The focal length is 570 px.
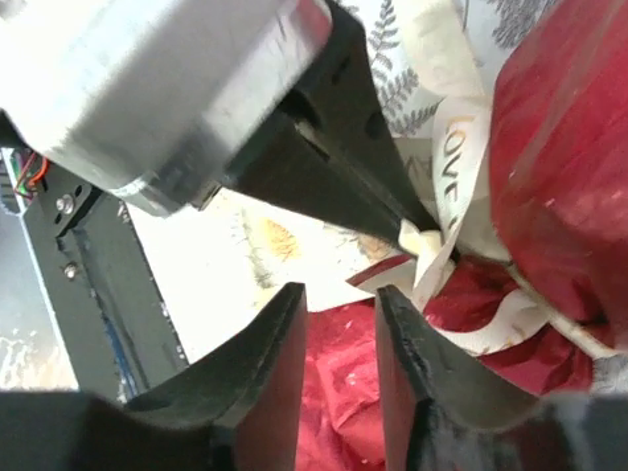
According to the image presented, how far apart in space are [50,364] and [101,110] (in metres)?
0.438

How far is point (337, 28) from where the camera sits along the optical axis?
0.128 metres

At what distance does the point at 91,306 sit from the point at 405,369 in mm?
369

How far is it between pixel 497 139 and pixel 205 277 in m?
0.224

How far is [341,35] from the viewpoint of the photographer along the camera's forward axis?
0.421ft

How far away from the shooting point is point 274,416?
0.093 m

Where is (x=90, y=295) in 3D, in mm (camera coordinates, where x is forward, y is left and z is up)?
(416, 159, -43)

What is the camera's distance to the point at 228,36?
0.246 ft

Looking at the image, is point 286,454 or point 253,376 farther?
point 286,454

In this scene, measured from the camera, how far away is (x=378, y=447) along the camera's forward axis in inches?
8.64

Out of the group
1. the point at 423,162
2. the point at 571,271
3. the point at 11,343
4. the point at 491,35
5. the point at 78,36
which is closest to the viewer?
the point at 78,36

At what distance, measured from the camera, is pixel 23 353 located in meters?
0.485

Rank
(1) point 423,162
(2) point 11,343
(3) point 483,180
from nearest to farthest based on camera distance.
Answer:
(3) point 483,180 < (1) point 423,162 < (2) point 11,343

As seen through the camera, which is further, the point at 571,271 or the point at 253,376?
the point at 571,271

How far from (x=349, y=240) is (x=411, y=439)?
0.195 m

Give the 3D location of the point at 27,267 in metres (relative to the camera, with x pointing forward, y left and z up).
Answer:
(0.480, 0.235, -0.026)

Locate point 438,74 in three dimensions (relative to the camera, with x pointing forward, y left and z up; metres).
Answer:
(0.245, -0.054, 0.070)

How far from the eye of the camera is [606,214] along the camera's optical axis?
0.112m

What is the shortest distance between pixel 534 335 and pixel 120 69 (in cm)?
15.2

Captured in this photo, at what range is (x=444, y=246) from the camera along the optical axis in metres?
0.178

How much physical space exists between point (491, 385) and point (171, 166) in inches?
2.15

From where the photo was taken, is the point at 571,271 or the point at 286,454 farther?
the point at 571,271

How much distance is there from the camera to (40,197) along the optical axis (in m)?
0.455
